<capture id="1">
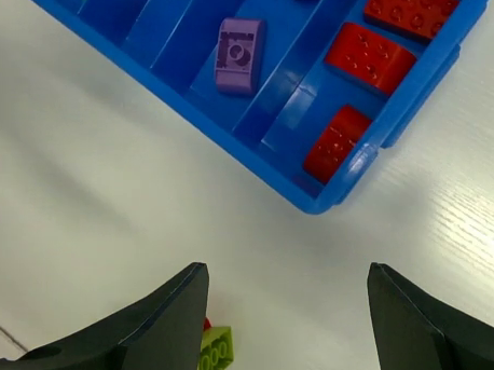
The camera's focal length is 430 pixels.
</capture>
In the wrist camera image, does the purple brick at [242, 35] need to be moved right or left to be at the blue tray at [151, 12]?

left

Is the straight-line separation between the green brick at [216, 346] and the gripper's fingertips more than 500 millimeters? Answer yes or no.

no

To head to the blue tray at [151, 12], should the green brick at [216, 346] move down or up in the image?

up

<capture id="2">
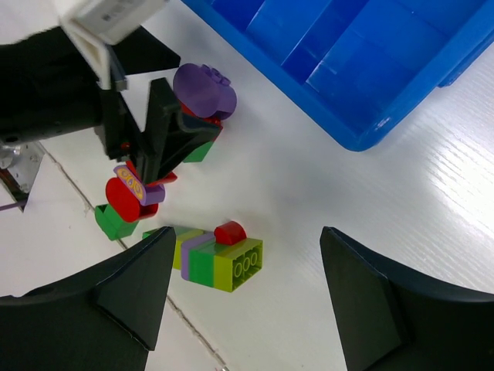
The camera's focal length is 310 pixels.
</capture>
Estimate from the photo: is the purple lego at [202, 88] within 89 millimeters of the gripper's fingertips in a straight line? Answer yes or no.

no

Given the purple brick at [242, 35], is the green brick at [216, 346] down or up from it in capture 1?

down

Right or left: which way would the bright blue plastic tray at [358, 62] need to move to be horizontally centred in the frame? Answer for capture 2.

left

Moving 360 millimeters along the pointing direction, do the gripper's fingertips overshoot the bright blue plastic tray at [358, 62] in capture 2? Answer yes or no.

yes

